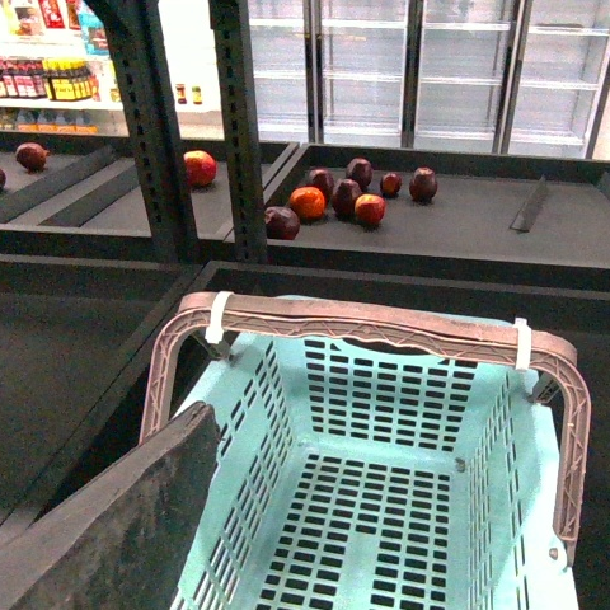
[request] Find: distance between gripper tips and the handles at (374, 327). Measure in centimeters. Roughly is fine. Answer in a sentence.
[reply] Measured at the fingertips, my distance to the handles at (374, 327) is 21 cm.
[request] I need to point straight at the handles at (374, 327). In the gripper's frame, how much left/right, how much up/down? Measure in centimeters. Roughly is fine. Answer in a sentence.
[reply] The sideways and vertical offset from the gripper's axis to the handles at (374, 327) is 1 cm left and 10 cm down.
